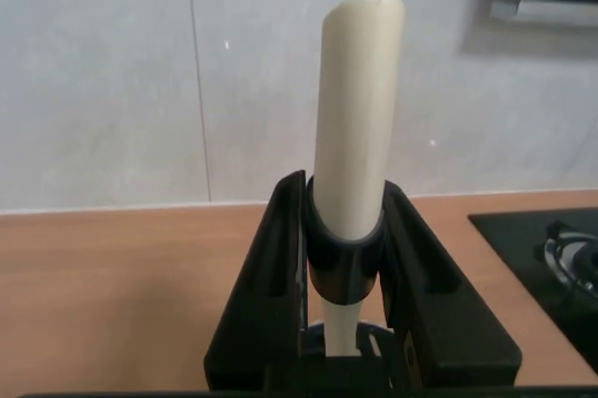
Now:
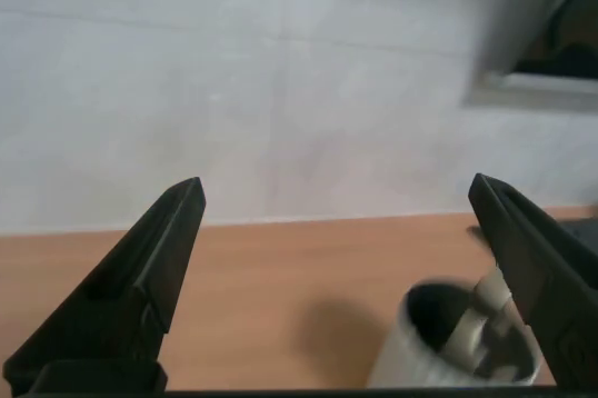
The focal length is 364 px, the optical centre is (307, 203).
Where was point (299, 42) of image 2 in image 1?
out of view
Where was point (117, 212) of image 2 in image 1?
[21, 196]
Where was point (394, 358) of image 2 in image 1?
out of view
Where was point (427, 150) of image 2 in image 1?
[413, 115]
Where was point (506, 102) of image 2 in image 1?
[524, 46]
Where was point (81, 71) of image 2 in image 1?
out of view
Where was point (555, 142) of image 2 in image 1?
out of view
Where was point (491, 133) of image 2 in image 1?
[504, 91]
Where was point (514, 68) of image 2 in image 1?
out of view
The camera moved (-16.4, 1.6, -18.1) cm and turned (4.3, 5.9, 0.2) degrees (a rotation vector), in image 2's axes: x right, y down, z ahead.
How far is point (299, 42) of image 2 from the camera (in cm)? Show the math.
In image 1: out of view, so can't triangulate
Estimated depth ≈ 65.4 cm
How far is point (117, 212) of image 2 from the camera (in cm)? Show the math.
In image 1: (21, 196)
Lens distortion: small
With the camera's turn undone = (21, 196) rotated by (-4.3, -5.9, -0.2) degrees = (-46, 225)
Shift in x = -46 − 117 = -163 px
Pixels from centre = -46 − 307 = -353 px
Depth = (focal length × move right − pixels from centre × move ahead) / shift = (364 × (-16.4) − (-353) × (-18.1)) / (-163) = (-5969.6 − 6389.3) / (-163) = -12358.9 / (-163) = 75.8 cm
